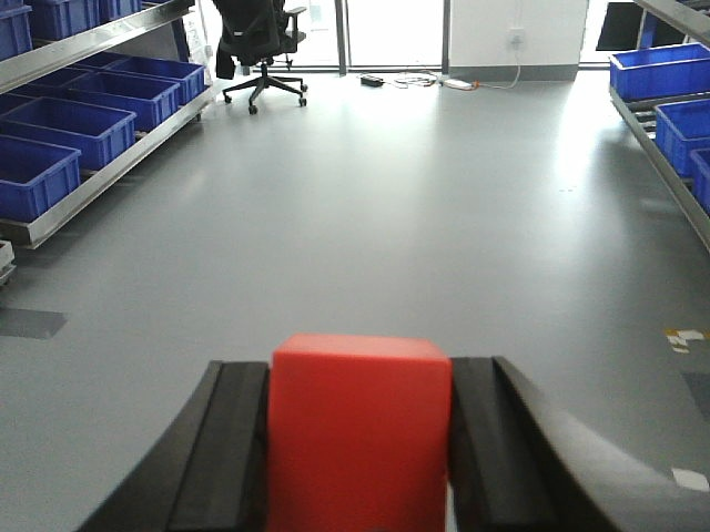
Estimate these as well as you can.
<question>Estimate the camera's range to the surface at (685,497). Tell me briefly.</question>
<answer>Close to 0.07 metres.</answer>
<question>Estimate the camera's range to the surface at (100,413). Tell me briefly.</question>
<answer>Close to 1.44 metres.</answer>
<question>Estimate the camera's range to the surface at (706,391). Tell me briefly.</question>
<answer>Close to 1.38 metres.</answer>
<question>Estimate the camera's range to the surface at (122,395). Tell me briefly.</question>
<answer>Close to 1.50 metres.</answer>
<question>Estimate the camera's range to the surface at (702,427). Tell me briefly.</question>
<answer>Close to 1.29 metres.</answer>
<question>Estimate the camera's range to the surface at (426,343). Tell me briefly.</question>
<answer>Close to 0.11 metres.</answer>
